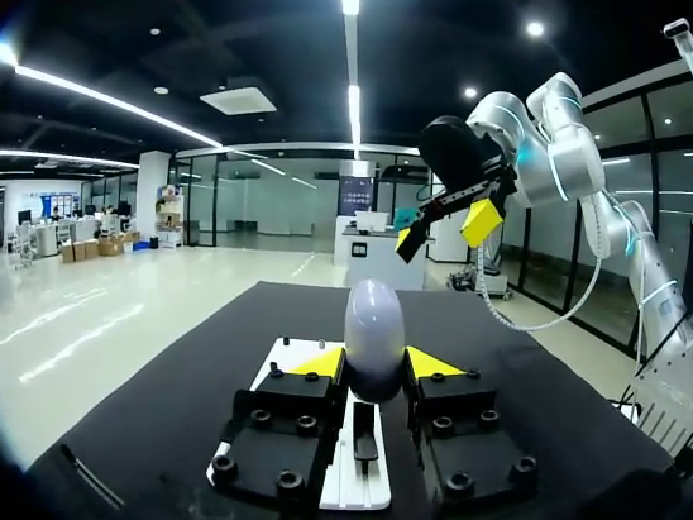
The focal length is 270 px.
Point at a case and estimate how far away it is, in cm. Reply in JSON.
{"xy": [376, 328], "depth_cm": 9.6}
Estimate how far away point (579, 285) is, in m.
2.36
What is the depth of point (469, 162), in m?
0.28
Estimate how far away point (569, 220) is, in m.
2.57
